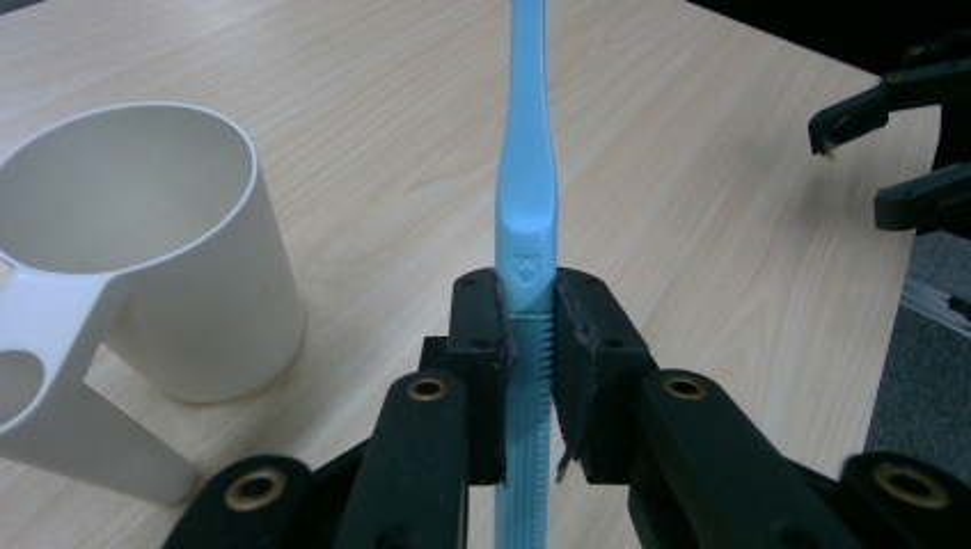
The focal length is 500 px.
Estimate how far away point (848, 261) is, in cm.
30.0
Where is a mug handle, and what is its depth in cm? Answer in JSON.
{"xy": [69, 435], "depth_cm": 11.9}
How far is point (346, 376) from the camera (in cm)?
22.3
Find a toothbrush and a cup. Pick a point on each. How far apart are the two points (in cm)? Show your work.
Toothbrush: at (527, 168), depth ≈ 8.9 cm
Cup: at (143, 234), depth ≈ 19.9 cm
Gap in the image plane ≈ 14.5 cm
Depth gap = 19.9 − 8.9 = 11.0 cm
Distance = √(gap in the image plane² + depth gap²) = √(14.5² + 11.0²) = 18.2 cm
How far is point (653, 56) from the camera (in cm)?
41.5
